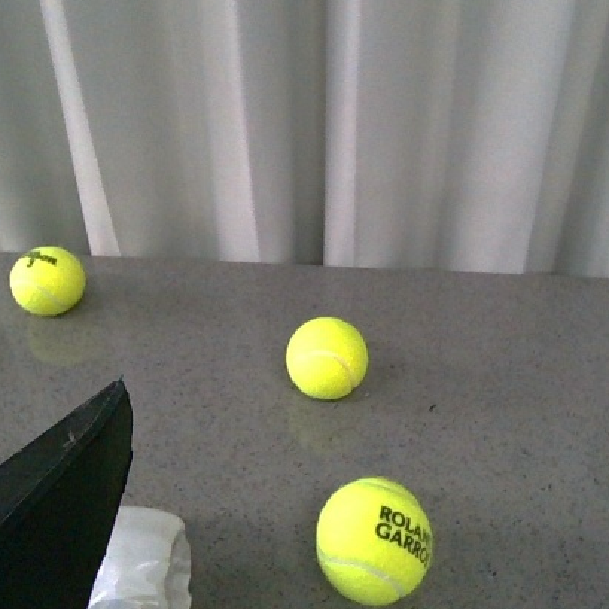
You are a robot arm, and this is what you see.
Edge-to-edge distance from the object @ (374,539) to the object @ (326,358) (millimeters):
122
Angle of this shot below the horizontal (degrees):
34
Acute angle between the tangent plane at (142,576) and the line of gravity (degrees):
79
